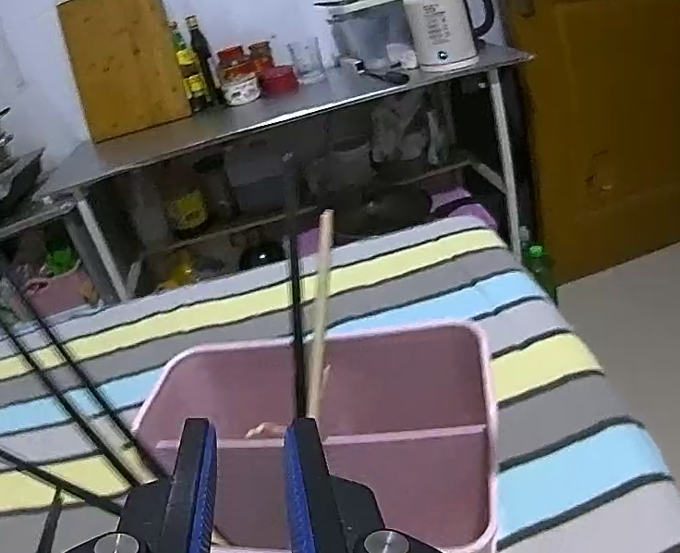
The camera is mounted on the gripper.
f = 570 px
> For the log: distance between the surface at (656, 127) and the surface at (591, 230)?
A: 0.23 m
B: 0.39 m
B
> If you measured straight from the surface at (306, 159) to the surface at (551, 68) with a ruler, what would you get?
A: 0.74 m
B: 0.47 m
A
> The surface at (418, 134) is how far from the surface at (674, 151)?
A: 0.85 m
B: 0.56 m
A
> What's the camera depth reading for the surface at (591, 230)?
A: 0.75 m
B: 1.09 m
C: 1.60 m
C
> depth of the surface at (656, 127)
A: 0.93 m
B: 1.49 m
B
